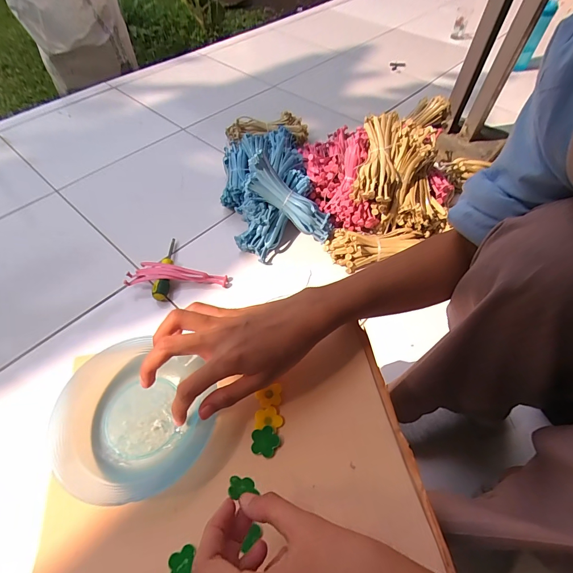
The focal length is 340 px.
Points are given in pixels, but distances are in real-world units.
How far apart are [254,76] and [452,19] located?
32.50 inches

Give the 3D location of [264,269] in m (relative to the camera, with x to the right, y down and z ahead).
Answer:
(-0.045, -0.036, 0.688)

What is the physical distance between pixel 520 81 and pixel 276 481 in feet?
5.058

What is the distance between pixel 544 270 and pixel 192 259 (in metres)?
0.618

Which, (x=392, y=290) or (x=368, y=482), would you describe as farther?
(x=392, y=290)

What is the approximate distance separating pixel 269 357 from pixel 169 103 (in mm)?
1048

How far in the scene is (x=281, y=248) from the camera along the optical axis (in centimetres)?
71.6

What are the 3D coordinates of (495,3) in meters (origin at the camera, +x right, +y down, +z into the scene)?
(0.415, -0.562, 0.667)

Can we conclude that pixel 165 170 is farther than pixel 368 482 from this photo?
Yes

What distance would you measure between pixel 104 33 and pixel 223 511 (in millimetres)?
1586

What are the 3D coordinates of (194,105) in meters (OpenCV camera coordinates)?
(-0.292, -0.577, 1.069)

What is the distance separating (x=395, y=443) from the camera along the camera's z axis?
0.279m

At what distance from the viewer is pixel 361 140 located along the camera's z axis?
2.218 feet

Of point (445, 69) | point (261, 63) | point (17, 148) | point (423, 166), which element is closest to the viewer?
point (423, 166)

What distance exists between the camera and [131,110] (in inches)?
39.00

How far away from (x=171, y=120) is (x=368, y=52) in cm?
78.8

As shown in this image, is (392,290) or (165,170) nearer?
(392,290)

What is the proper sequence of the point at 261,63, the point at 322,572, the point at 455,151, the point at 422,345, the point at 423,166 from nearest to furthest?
the point at 322,572
the point at 422,345
the point at 423,166
the point at 455,151
the point at 261,63

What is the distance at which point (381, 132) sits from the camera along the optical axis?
0.672 m

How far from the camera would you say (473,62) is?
2.422 ft

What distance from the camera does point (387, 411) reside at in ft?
0.960

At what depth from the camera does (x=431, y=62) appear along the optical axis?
120.7cm

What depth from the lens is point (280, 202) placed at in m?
0.686
